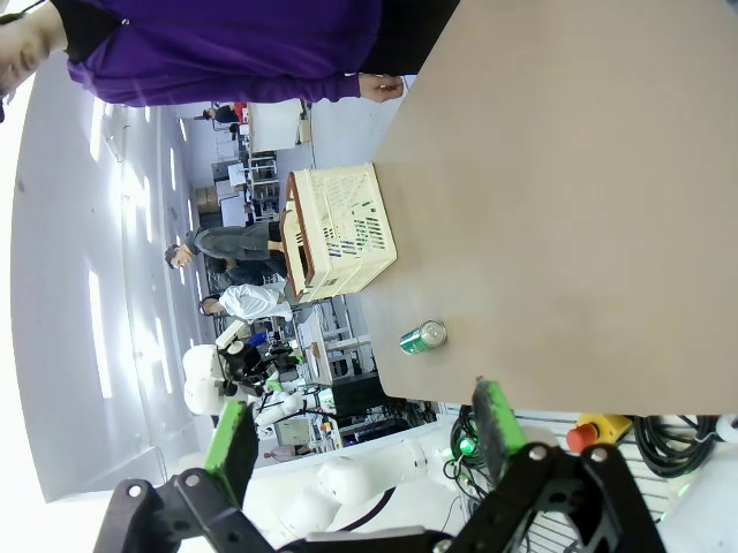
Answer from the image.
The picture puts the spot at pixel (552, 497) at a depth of 0.093 m.
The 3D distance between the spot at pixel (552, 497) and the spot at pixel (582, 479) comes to 0.010 m.
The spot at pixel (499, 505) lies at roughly 0.079 m from the camera.
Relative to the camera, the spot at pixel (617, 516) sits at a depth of 0.069 m.
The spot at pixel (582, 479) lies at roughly 0.088 m from the camera.
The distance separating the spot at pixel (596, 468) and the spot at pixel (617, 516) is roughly 0.017 m.
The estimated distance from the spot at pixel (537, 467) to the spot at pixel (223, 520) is 0.075 m.
